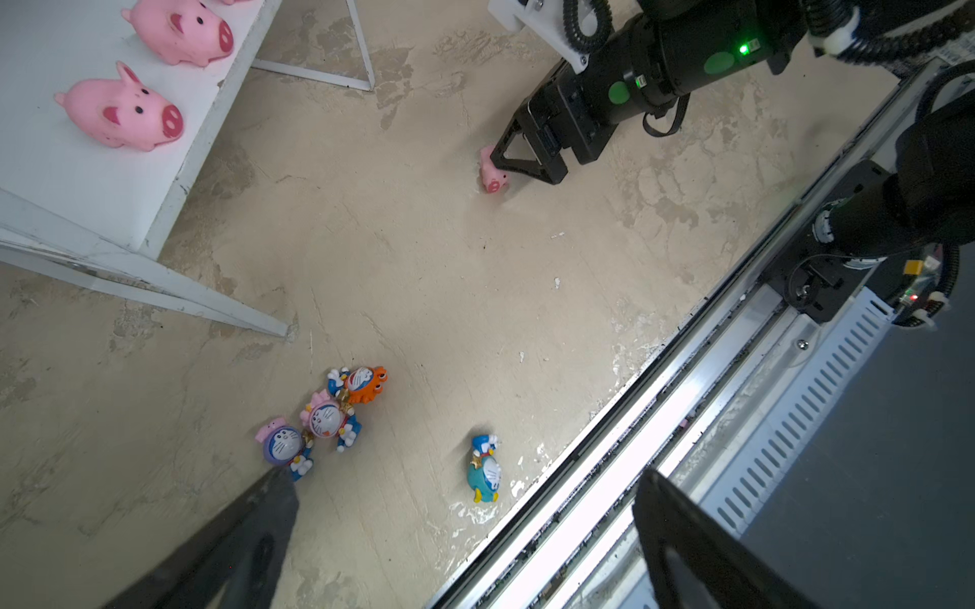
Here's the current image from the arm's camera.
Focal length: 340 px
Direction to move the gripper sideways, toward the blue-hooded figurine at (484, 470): right.
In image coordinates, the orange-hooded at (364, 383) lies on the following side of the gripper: left.
